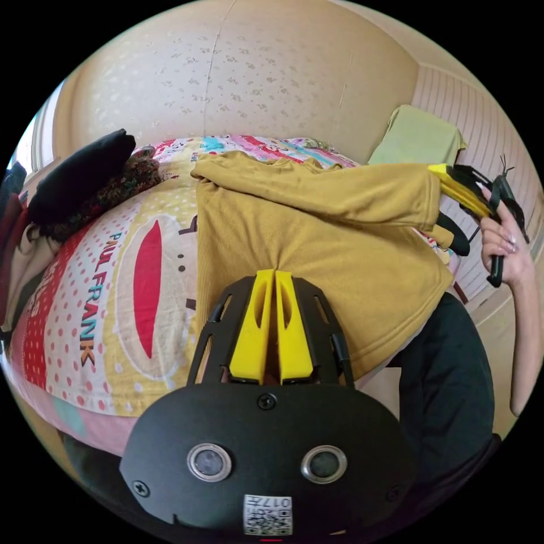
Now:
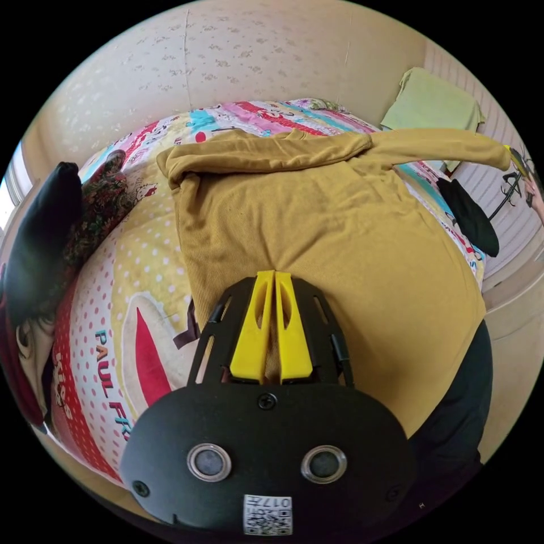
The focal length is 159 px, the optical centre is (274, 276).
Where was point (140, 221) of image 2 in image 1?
[166, 188]
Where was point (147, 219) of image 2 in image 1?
[171, 187]
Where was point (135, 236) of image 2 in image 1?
[162, 193]
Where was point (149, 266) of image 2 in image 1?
[171, 204]
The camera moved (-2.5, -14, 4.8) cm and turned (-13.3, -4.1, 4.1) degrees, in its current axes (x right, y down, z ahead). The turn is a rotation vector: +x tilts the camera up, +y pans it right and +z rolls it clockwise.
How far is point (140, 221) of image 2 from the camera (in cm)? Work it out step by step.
In image 1: (166, 188)
Lens distortion: too large to triangulate
Depth ≈ 17.3 cm
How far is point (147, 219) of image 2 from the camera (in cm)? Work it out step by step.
In image 1: (171, 187)
Lens distortion: too large to triangulate
Depth ≈ 17.5 cm
